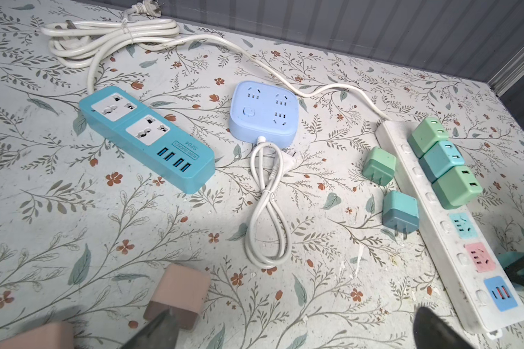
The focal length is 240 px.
**Can you tell me the distance from the gripper's fingers to the white power strip at (486, 302)? [millimeters] Answer in JSON.**
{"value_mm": 297}

**left or right to line up w/ the turquoise power strip at (118, 117)? Answer in JSON.**
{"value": "left"}

**How far up or down in the gripper frame must the TCP shift to be aligned with the turquoise power strip at (118, 117)? [millimeters] Answer in JSON. Use signs: + is down.**
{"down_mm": -31}

